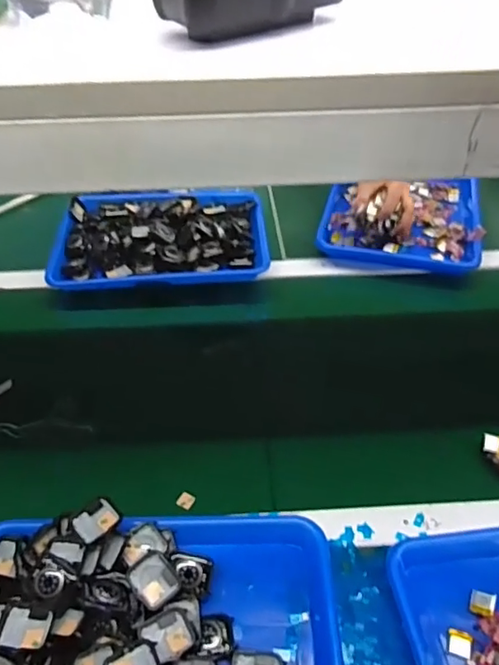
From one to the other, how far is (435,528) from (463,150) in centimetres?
37.8

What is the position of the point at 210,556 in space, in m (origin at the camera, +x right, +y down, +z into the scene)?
(-0.036, 0.210, 0.491)

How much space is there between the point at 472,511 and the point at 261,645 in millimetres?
250

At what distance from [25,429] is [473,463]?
526 mm

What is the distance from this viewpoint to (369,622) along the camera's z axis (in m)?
0.466

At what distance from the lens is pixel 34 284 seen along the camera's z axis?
31.19 inches

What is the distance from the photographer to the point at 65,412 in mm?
640

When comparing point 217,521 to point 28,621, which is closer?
point 28,621

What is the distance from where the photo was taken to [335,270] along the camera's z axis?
2.734ft

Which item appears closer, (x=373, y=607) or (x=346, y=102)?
(x=346, y=102)

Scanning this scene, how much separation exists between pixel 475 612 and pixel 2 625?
401 mm

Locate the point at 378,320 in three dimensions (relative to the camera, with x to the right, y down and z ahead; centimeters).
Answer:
(17.6, -1.5, 74.2)

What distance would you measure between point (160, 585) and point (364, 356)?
411 mm

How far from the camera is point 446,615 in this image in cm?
46.8

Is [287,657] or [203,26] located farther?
[287,657]

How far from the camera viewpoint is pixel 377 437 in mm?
667

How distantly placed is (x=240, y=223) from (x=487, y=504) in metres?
0.539

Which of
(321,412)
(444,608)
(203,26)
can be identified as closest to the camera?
(203,26)

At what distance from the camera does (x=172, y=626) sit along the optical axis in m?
0.444

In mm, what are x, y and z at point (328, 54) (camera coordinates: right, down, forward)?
(43, -150, 304)

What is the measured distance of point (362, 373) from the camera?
0.737 m

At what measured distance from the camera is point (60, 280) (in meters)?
0.784

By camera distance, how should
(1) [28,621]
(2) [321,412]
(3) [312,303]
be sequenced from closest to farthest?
1. (1) [28,621]
2. (2) [321,412]
3. (3) [312,303]
